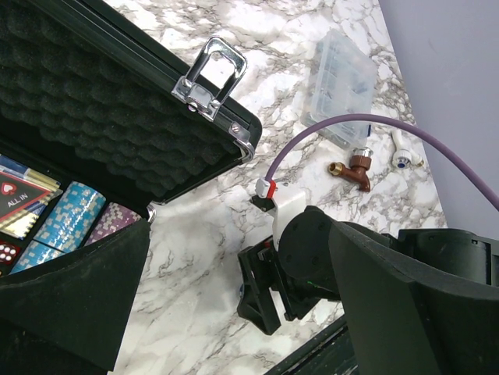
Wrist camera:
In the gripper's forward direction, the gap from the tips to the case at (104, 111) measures twelve centimetres.
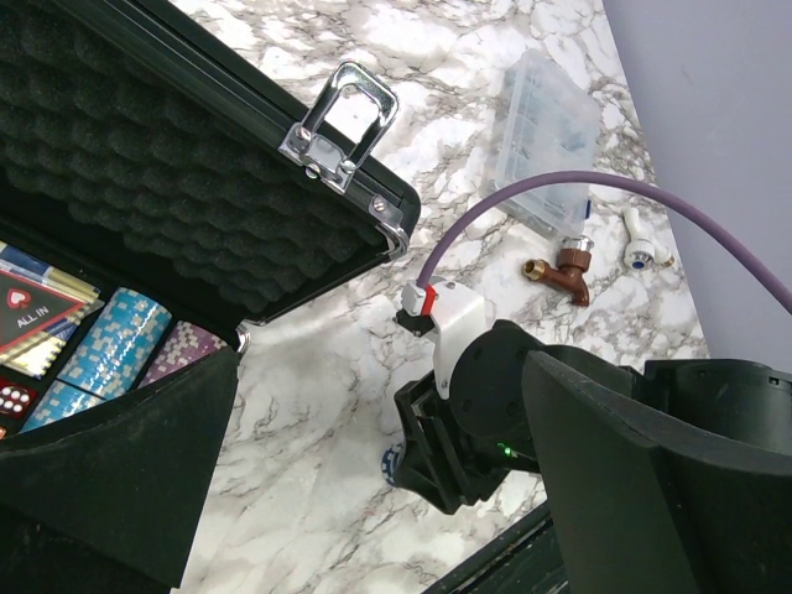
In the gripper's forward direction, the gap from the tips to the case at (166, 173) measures twelve centimetres.
